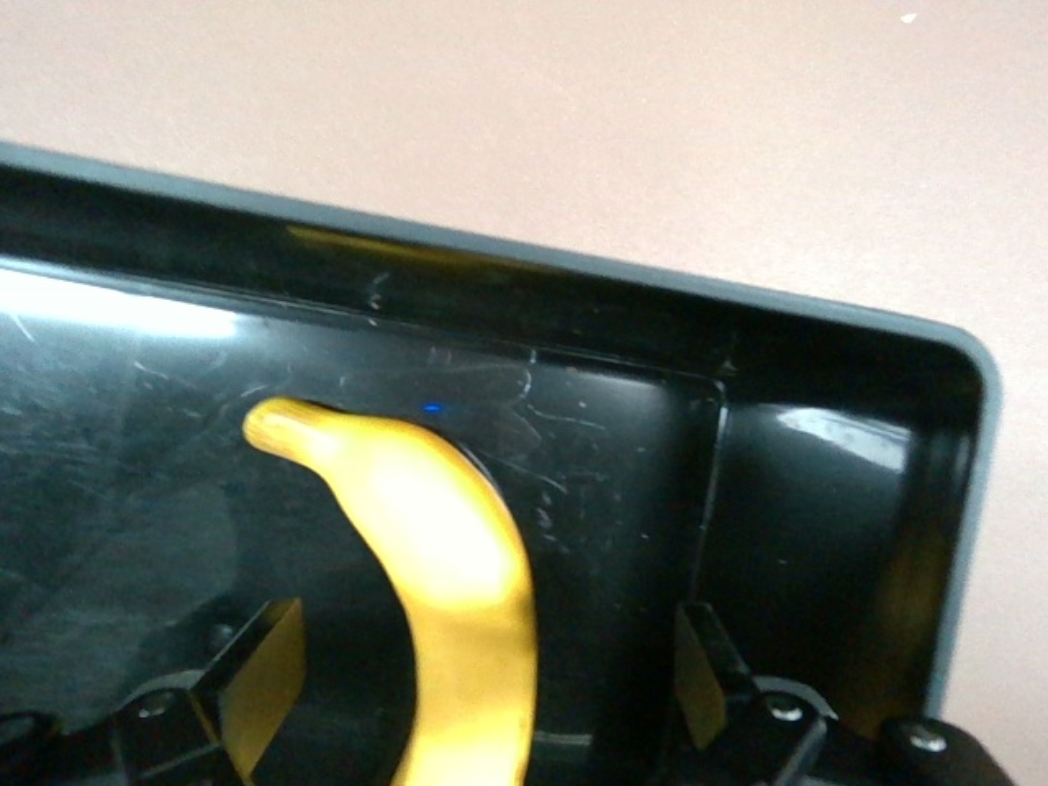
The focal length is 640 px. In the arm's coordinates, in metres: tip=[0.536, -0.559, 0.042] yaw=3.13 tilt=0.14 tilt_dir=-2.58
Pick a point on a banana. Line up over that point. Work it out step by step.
Banana: pixel (452, 573)
Spot straight below the gripper: (489, 640)
Gap right in the picture ≈ -0.009 m
Gap up in the picture ≈ 0.019 m
Picture right, in the arm's axes = (cos(yaw), sin(yaw)) = (cos(3.13), sin(3.13)) = (-1.000, 0.012)
Picture up, in the arm's axes = (-sin(yaw), cos(yaw)) = (-0.012, -1.000)
Move = gap right × picture right + gap up × picture up = -0.009 × (-1.000, 0.012) + 0.019 × (-0.012, -1.000) = (0.009, -0.019) m
New position = tip + move = (0.536, -0.559) + (0.009, -0.019) = (0.545, -0.578) m
Length of the move = √(0.009² + (-0.019)²) = 0.021 m
Already lined up (within 0.02 m)? 0.021 ≥ 0.02, so no
